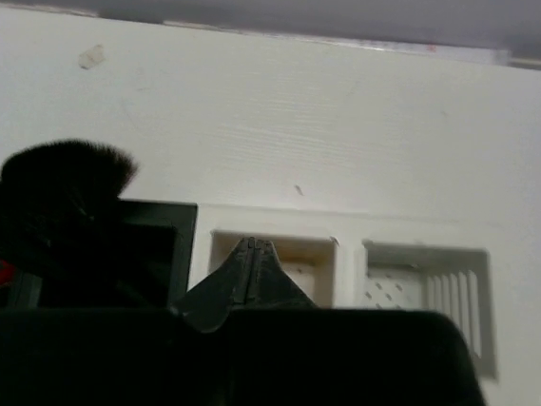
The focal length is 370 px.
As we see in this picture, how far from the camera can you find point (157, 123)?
0.382 metres

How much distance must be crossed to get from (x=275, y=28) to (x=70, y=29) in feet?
0.745

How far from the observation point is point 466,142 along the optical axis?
1.244 ft

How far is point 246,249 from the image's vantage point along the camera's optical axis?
130mm

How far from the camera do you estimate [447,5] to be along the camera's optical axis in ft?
1.197

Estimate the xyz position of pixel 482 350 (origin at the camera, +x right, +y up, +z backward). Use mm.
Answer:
(122, -85, -212)

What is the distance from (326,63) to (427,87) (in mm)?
110

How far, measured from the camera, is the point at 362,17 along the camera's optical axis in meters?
0.395

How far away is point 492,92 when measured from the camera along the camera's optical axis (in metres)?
0.393

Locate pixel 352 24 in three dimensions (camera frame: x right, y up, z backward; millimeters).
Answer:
(89, 195, -406)

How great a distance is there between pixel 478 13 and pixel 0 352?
45.6cm

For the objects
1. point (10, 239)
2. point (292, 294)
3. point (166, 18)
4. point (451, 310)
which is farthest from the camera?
point (166, 18)

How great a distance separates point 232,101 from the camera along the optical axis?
0.389 m

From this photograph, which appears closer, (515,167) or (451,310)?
(451,310)

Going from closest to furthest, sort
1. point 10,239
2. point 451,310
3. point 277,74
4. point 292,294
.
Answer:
point 292,294
point 10,239
point 451,310
point 277,74

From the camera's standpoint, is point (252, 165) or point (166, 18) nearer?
point (252, 165)

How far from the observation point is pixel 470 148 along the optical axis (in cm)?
37.7

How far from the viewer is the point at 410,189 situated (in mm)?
366

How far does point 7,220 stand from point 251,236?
0.431ft

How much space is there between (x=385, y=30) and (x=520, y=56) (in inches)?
6.14

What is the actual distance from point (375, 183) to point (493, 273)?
0.539 ft

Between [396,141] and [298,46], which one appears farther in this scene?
[298,46]

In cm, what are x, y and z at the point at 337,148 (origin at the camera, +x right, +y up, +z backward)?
(6.7, 5.4, -37.6)
